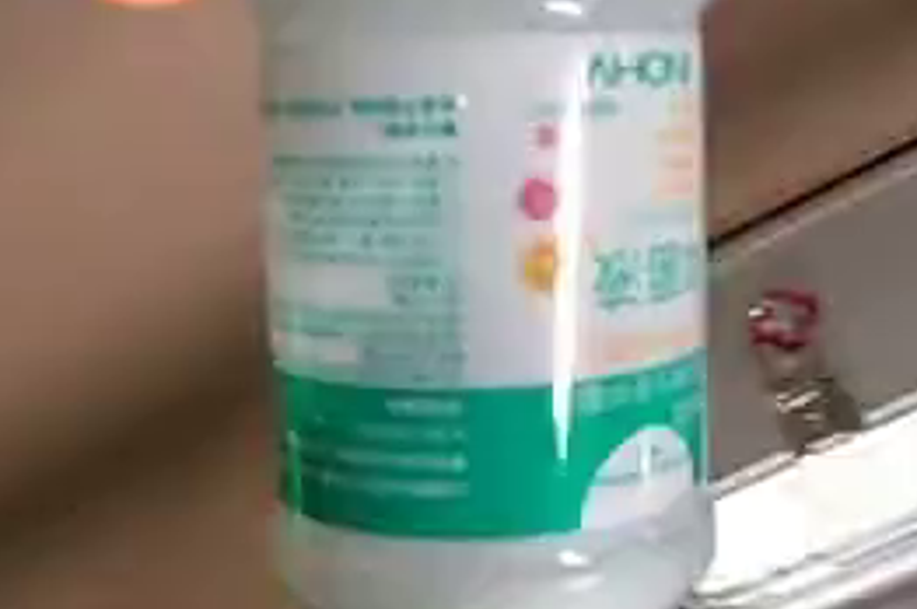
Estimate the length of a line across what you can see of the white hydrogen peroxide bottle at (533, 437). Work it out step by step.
True span ~ 4.0 cm
Edges: (281, 437), (701, 437)
Span in pixels = 701 - 281 = 420 px
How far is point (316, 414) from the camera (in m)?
0.13
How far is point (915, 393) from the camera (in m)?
0.57
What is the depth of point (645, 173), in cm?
12.5
